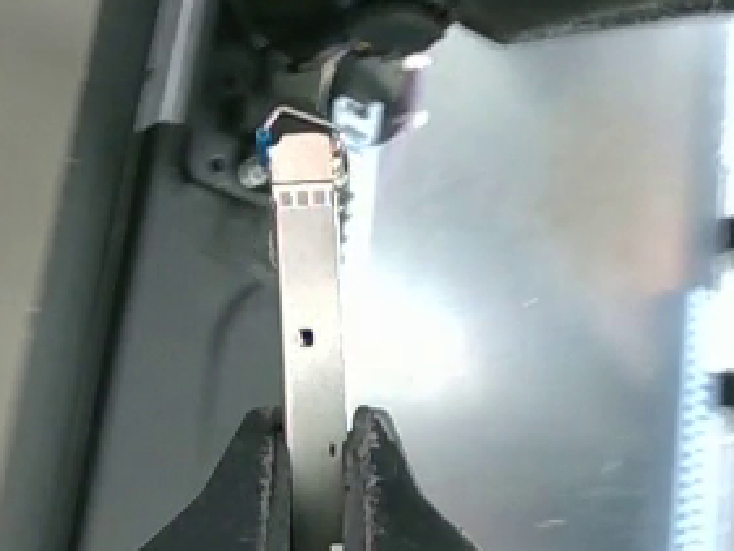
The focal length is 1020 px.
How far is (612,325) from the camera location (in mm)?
706

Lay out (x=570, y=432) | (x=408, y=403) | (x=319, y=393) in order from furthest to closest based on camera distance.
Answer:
(x=570, y=432), (x=408, y=403), (x=319, y=393)

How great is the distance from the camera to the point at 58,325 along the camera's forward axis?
402 millimetres

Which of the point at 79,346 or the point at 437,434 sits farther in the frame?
the point at 437,434

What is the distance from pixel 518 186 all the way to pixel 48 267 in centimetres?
32.7

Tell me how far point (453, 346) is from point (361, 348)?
2.99 inches

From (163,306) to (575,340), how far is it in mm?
328

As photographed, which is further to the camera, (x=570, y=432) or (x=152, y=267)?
(x=570, y=432)

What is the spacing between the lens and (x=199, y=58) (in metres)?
0.450

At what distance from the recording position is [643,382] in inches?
28.75

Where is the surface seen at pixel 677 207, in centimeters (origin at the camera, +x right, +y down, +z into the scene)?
(23.4, -5.1, 78.6)

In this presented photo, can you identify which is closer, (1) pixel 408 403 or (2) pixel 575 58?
(1) pixel 408 403

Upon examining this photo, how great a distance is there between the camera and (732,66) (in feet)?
2.874

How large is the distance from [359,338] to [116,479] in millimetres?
157

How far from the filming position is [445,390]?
1.867ft

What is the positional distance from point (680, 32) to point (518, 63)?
0.234 m

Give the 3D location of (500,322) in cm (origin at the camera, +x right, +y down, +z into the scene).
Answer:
(7.8, 2.8, 61.2)

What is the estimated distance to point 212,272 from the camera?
17.84 inches

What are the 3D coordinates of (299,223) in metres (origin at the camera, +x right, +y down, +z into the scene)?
(-0.009, -0.007, 0.131)

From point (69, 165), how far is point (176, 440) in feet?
0.405

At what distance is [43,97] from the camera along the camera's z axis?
15.89 inches

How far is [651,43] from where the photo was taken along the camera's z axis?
2.558 ft

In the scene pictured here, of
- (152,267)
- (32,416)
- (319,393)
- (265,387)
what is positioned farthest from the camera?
(265,387)
